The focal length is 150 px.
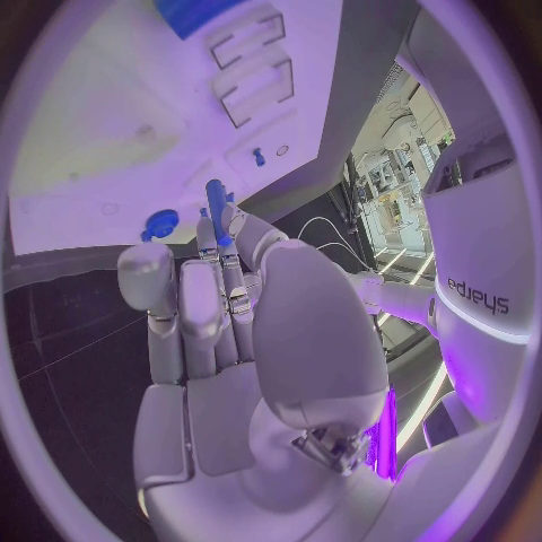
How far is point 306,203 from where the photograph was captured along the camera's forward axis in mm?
728

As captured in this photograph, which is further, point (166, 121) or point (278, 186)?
point (278, 186)

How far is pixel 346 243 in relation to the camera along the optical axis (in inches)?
27.97

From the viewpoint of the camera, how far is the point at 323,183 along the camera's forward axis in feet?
1.734

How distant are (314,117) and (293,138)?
0.045 metres

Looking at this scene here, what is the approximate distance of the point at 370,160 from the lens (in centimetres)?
233.5

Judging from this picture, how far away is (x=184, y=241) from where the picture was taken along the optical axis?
39.5cm

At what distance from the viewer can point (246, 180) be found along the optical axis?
0.887 ft

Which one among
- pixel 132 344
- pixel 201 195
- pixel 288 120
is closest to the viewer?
pixel 288 120

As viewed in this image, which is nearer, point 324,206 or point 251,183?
point 251,183

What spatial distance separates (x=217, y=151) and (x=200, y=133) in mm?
39

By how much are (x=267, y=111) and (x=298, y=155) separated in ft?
0.483

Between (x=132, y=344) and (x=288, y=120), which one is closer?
(x=288, y=120)

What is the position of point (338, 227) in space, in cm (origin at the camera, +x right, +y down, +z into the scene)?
(36.8, -17.5, 71.4)

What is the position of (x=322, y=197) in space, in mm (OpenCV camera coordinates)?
(288, -299, 712)

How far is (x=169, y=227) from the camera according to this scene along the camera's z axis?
0.796 ft

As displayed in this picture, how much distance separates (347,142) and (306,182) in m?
0.165

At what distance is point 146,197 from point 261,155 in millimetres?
173

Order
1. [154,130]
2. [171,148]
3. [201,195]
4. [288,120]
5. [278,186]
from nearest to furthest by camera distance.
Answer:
[154,130], [171,148], [288,120], [201,195], [278,186]

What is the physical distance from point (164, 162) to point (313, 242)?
70.7 centimetres

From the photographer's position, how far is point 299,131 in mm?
203

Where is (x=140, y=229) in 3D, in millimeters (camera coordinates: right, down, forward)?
(-227, -60, 220)

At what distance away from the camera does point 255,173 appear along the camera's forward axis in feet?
0.861
